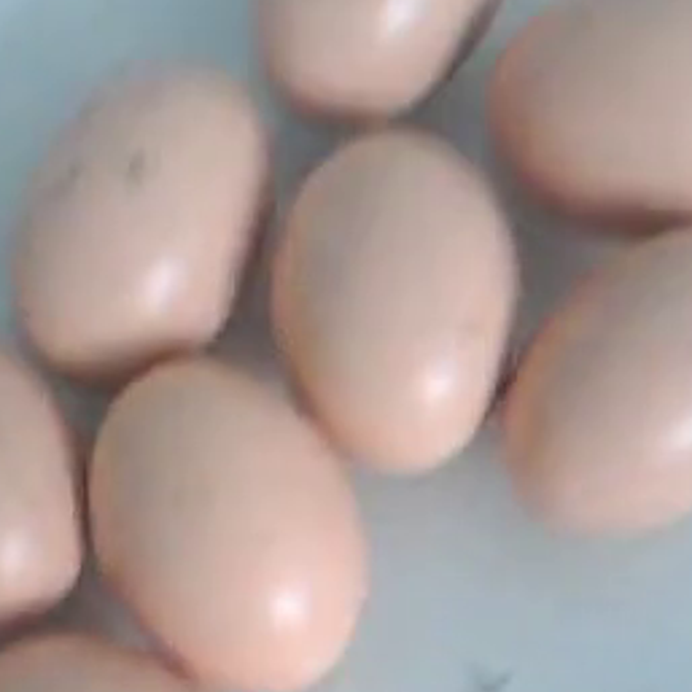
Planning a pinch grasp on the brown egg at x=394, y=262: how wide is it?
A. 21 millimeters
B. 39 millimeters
B. 39 millimeters
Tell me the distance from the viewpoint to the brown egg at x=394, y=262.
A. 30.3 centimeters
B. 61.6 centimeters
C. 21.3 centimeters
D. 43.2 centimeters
C. 21.3 centimeters
